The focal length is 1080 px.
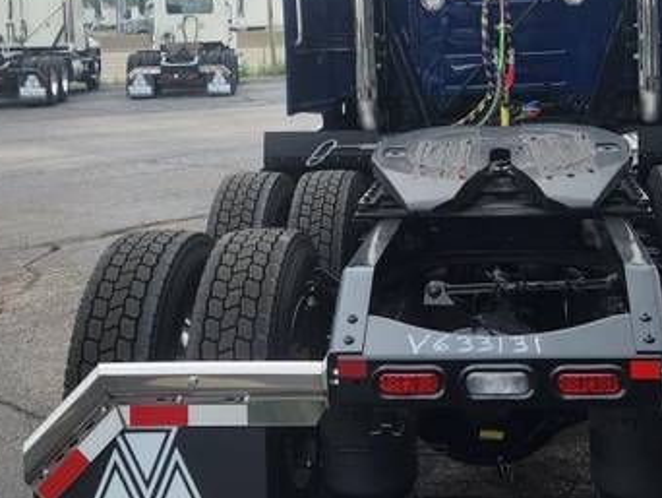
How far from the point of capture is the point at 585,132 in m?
4.21

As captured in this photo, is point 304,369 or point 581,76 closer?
point 304,369

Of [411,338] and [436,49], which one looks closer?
[411,338]

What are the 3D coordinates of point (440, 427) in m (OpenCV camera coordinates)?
(0.33, 0.53, 3.30)

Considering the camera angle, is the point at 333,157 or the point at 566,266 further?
the point at 333,157

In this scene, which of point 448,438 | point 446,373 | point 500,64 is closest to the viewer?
point 446,373

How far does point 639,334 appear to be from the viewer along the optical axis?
2.65 metres

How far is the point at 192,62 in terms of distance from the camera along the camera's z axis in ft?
82.0

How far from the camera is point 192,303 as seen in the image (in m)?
3.54

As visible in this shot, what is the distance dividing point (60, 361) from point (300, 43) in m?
2.00

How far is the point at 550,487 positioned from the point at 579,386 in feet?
4.58

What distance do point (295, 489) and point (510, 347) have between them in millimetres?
871

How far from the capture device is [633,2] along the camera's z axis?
17.3 ft

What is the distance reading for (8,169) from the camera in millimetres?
13141

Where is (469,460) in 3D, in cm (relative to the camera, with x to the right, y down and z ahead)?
(44, 66, 343)

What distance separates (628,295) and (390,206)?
1115 mm

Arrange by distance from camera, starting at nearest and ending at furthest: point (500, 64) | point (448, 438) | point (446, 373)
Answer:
point (446, 373), point (448, 438), point (500, 64)

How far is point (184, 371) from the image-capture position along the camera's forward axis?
2.73 meters

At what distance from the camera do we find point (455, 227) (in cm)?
383

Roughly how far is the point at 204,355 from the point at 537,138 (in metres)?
1.58

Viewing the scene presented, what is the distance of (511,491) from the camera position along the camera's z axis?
12.8 ft

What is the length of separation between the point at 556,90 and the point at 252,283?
2.89 meters

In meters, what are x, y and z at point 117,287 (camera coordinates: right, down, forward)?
(-0.64, 0.11, 3.38)
